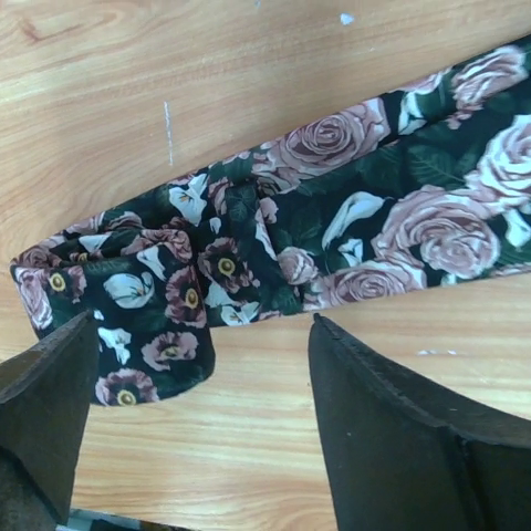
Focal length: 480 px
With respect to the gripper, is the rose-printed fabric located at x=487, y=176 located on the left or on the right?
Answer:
right
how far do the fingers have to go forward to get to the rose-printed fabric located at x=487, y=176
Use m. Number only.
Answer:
0.030
